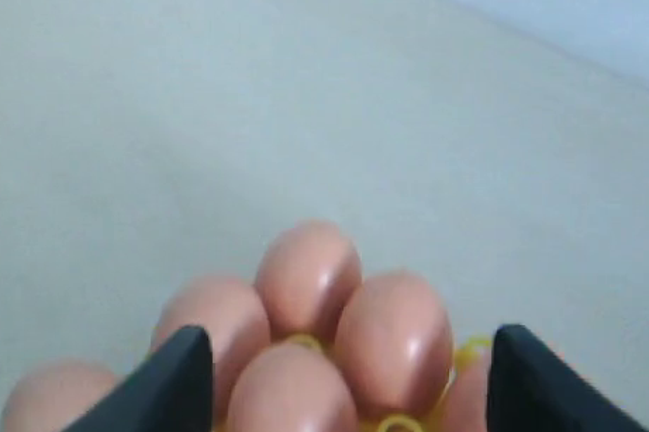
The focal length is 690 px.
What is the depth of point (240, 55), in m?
0.529
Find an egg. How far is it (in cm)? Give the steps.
Position in the image: (293, 420)
Edge pixels: (225, 428), (358, 428)
Size in the image = 358 − 225 = 133 px
Actual size ≈ 4.0 cm
Distance from the camera = focal length × actual size / size in the image = 690 × 4.0 / 133 = 20.8 cm
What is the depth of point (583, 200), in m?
0.393
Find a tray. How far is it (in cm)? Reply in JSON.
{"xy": [401, 429], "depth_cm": 22.6}
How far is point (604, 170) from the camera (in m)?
0.414
